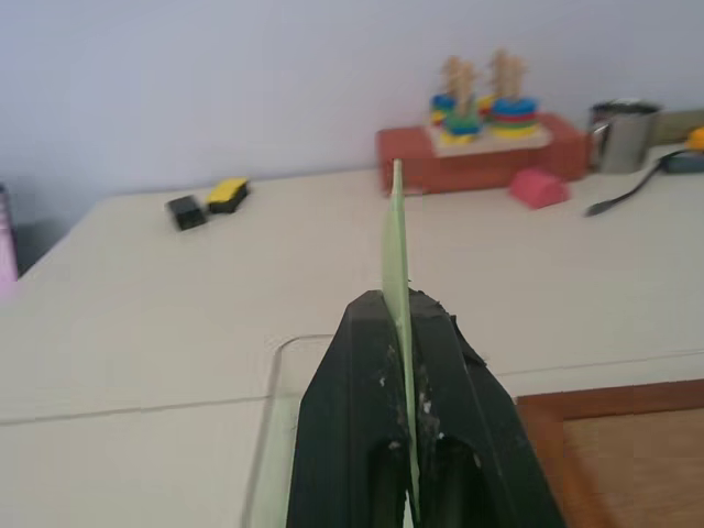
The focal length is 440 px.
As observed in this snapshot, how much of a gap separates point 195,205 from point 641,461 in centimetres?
49.4

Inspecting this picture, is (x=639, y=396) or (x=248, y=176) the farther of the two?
(x=248, y=176)

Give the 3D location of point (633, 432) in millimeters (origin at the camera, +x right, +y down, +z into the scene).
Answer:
(148, 87, 225)

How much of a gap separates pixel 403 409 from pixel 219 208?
523 mm

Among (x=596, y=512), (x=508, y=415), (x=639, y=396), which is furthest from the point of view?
(x=639, y=396)

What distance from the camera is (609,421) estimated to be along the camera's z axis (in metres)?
0.232

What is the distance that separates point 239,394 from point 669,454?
0.811ft

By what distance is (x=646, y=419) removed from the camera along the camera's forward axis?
0.231 m

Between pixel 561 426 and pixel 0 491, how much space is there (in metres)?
0.324

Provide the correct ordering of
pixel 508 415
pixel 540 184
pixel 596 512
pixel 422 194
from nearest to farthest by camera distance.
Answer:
pixel 508 415 < pixel 596 512 < pixel 540 184 < pixel 422 194

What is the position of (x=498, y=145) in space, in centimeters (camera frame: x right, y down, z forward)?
(16.3, -13.6, 48.2)

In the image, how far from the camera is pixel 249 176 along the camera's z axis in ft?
2.094

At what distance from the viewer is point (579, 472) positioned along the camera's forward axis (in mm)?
210

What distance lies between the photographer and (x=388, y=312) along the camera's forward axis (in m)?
0.082

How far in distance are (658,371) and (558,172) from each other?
0.314 m

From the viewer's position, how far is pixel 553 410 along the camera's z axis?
0.787 feet

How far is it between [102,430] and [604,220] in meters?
0.472

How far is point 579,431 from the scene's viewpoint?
229mm

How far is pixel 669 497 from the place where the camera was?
19.7 cm

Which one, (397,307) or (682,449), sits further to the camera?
(682,449)

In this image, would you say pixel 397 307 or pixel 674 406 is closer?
pixel 397 307

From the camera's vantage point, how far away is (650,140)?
1.686ft

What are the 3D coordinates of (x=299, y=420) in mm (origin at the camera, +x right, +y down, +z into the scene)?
(-8, 23, 65)
